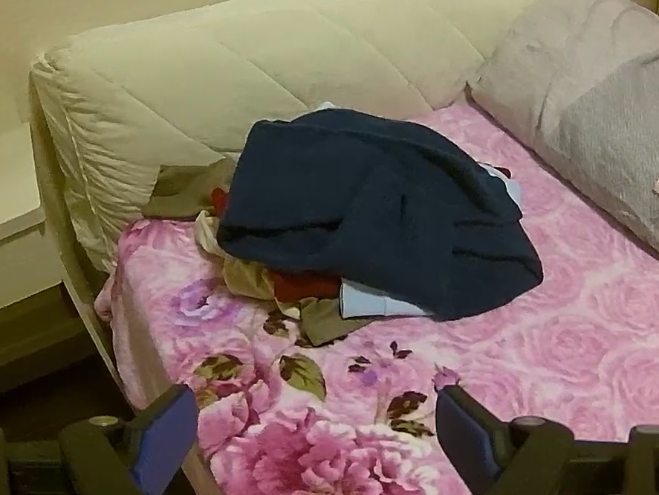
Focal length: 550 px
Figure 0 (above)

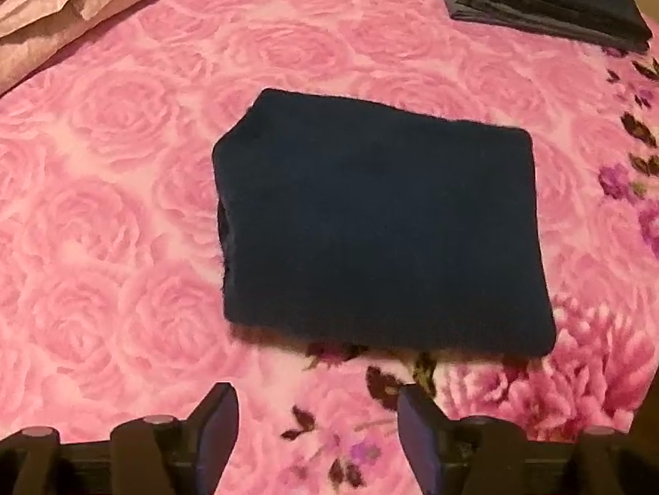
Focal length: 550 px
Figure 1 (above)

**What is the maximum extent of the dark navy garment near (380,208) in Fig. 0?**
44 centimetres

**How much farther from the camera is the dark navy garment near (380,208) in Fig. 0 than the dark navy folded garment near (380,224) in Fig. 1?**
24 centimetres

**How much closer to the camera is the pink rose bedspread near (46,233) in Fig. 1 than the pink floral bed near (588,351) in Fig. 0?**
17 centimetres

